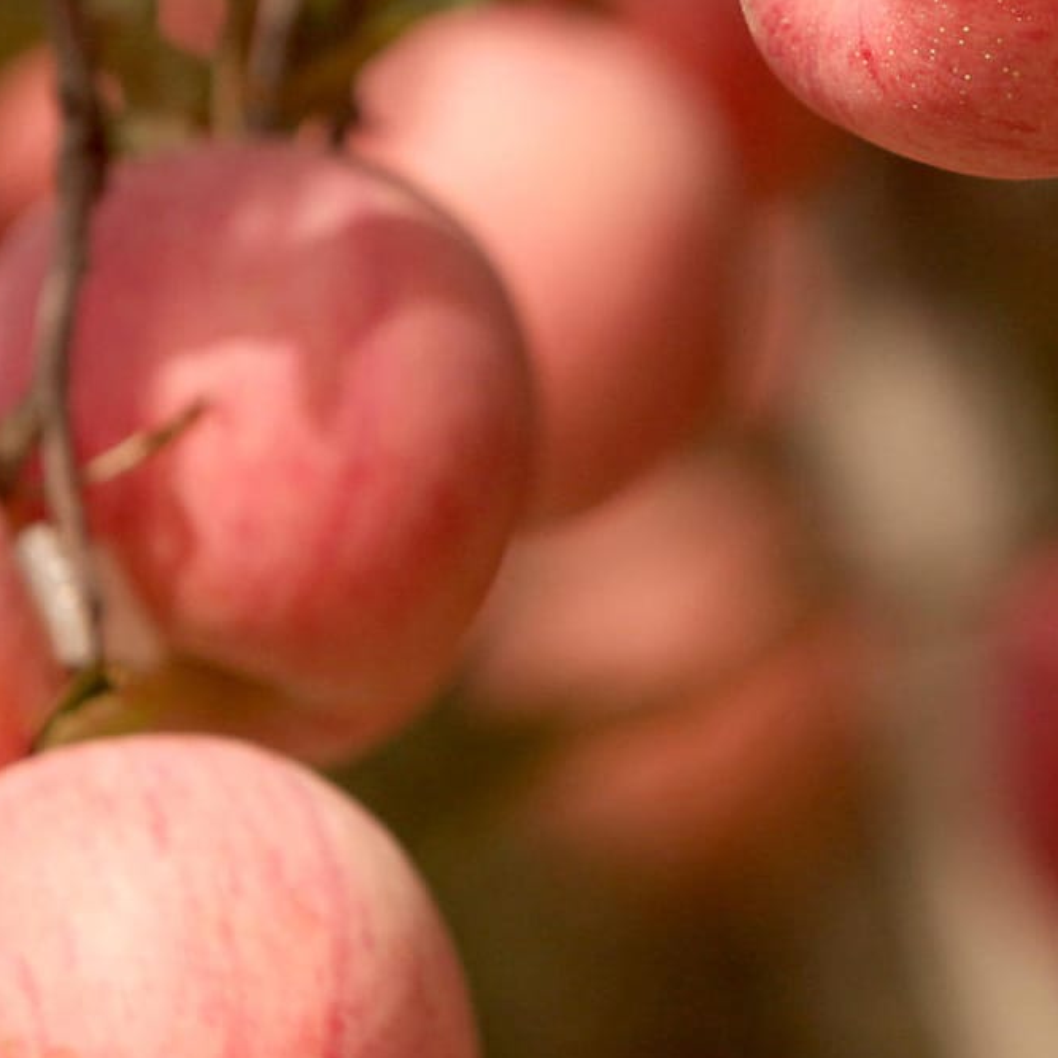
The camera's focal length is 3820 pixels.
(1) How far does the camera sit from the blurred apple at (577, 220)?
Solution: around 60.4 centimetres
